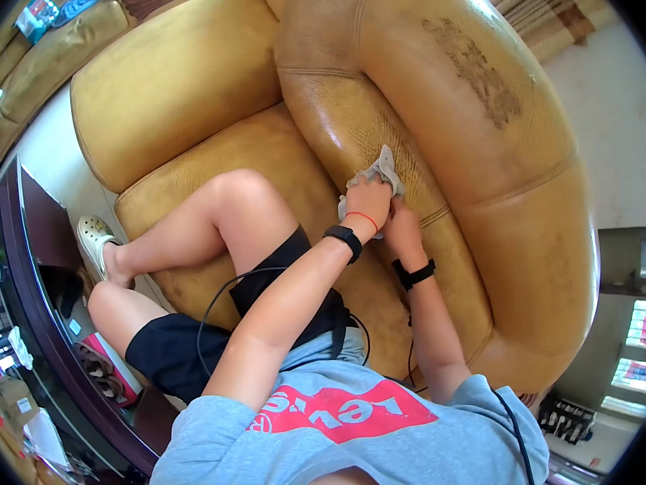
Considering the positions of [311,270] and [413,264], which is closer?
[311,270]

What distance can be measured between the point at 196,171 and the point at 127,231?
25.3 centimetres

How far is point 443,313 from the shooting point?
402 mm

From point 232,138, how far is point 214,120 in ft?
0.229

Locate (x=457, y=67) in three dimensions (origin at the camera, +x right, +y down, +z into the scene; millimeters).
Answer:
(226, -286, 286)

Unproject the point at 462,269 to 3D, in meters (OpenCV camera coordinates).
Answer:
(0.345, 0.068, 0.542)

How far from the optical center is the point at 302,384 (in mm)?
315

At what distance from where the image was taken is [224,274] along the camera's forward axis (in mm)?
543

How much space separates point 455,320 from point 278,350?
518 mm

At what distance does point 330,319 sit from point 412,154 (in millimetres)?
399

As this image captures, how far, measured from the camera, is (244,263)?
1.514 feet

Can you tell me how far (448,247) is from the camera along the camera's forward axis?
535 mm

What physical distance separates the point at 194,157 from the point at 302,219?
32.2 centimetres

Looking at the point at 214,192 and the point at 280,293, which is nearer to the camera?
the point at 280,293

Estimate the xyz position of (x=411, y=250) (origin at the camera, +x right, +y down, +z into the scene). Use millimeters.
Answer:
(159, 14, 428)

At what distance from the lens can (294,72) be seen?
1.595 ft

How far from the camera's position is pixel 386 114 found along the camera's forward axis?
0.477 metres

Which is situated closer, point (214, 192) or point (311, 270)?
point (311, 270)

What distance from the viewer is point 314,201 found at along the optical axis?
628 mm

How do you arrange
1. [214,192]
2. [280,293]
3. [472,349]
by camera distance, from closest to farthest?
[280,293], [214,192], [472,349]

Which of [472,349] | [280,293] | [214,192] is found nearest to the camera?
[280,293]

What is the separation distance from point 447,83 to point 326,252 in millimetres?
356

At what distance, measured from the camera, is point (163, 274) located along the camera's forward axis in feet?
1.769
